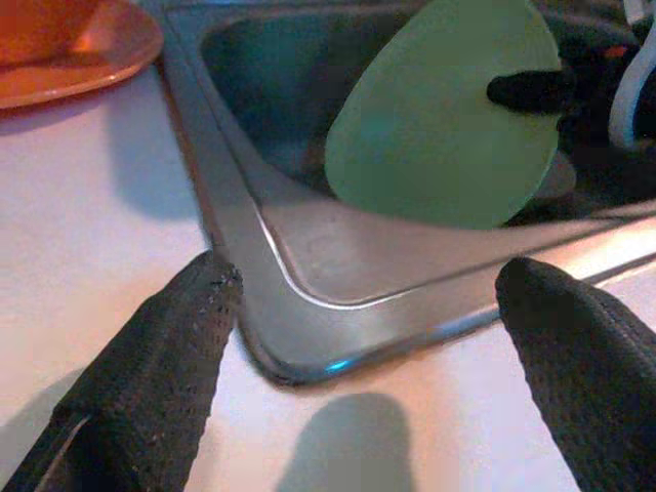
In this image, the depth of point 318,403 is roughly 0.123 meters.
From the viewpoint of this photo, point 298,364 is 0.126 meters away.
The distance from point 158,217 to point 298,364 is 0.088 meters.
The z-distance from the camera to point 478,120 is 0.302 meters.
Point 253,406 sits 0.120 meters from the camera.
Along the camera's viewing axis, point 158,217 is 0.168 meters out.
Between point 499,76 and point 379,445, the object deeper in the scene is point 499,76.
